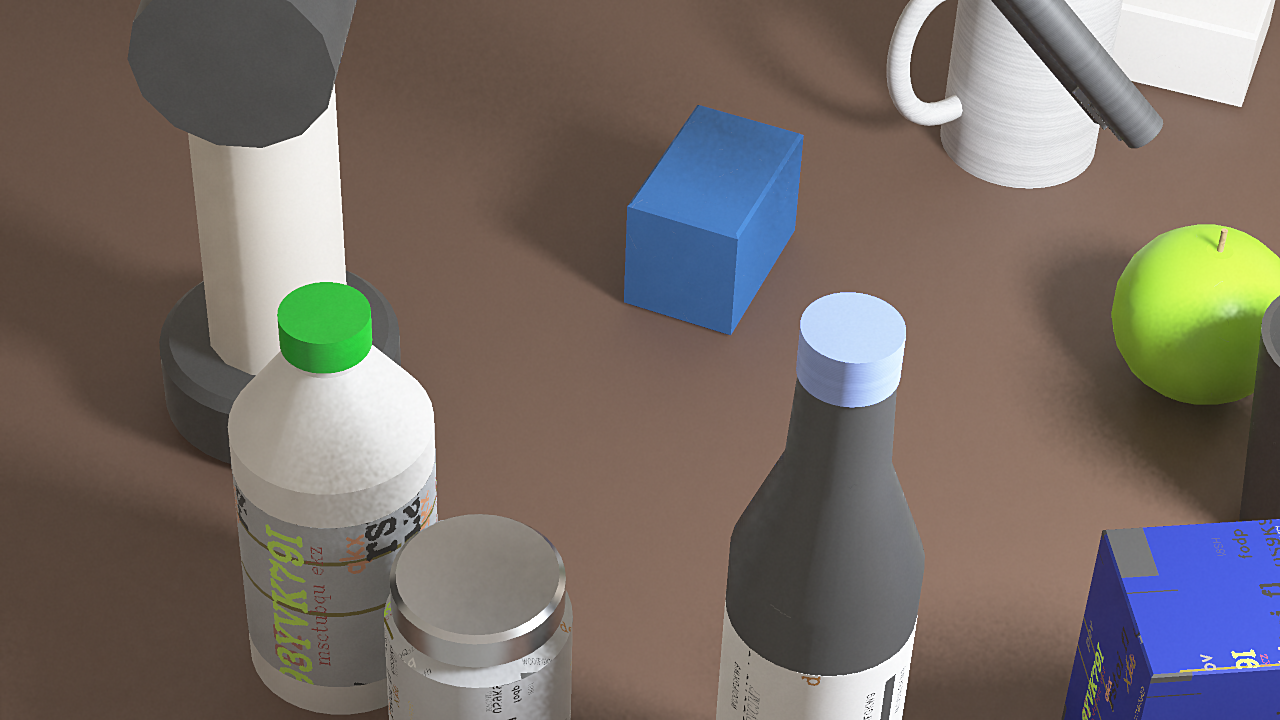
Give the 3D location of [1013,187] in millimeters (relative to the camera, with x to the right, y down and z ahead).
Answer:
(164, -76, 1168)

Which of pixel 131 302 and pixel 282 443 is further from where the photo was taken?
pixel 131 302

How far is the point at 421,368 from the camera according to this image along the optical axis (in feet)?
3.513

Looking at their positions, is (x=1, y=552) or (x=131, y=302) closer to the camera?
(x=1, y=552)

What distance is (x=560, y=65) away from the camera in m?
1.224

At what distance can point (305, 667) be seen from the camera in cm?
92.3

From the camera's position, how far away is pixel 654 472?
103.2 cm

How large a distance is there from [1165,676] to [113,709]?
37.0 cm

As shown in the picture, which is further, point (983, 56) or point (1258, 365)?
point (983, 56)

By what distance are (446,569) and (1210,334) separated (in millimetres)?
341

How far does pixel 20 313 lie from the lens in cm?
108.8

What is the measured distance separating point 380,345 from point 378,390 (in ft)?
0.535

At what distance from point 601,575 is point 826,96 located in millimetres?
315

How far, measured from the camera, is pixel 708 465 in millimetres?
1035

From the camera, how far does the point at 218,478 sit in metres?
1.022

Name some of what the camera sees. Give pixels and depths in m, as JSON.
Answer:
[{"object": "bottle", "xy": [327, 499], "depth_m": 0.865}, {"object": "jar", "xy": [478, 624], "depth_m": 0.830}]

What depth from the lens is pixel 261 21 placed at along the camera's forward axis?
887mm

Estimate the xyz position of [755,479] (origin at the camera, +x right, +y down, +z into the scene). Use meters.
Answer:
(0.045, 0.046, 1.031)
